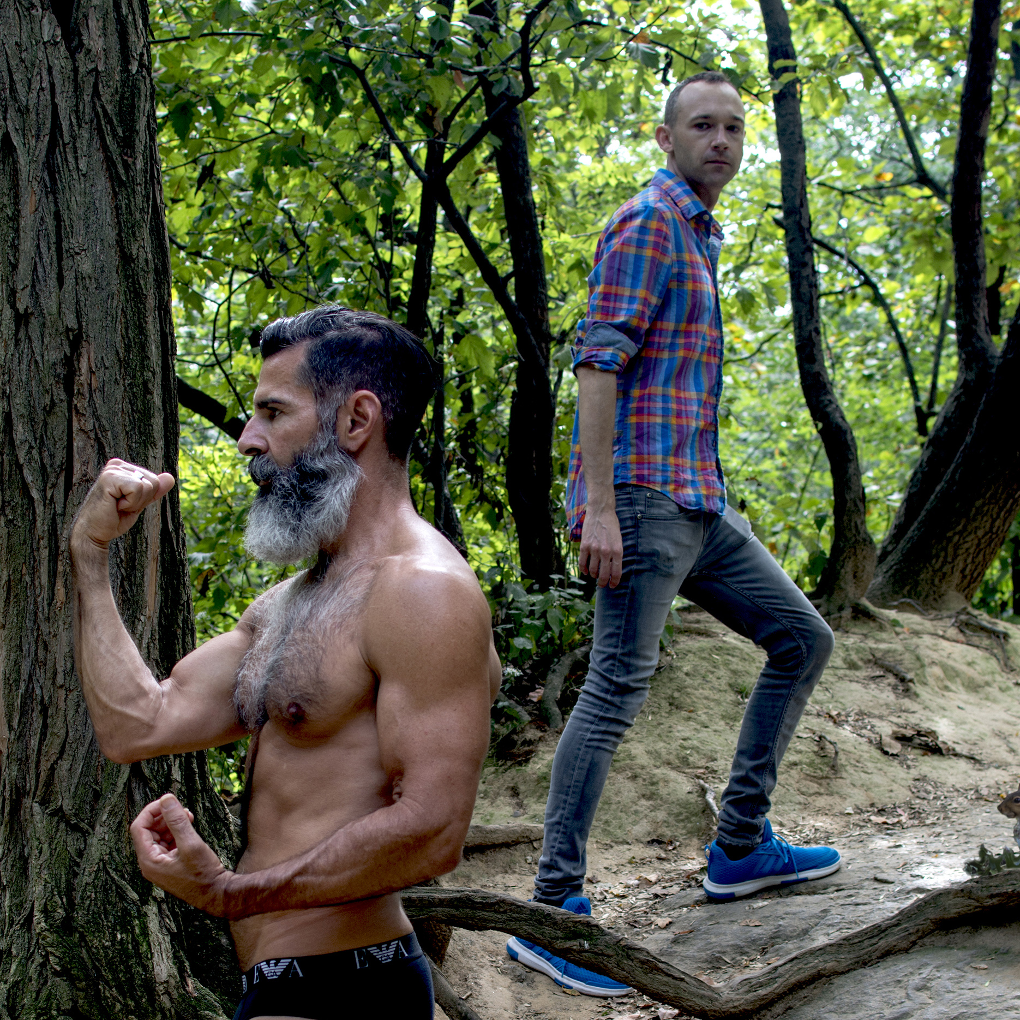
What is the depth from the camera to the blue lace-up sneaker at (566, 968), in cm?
291.0
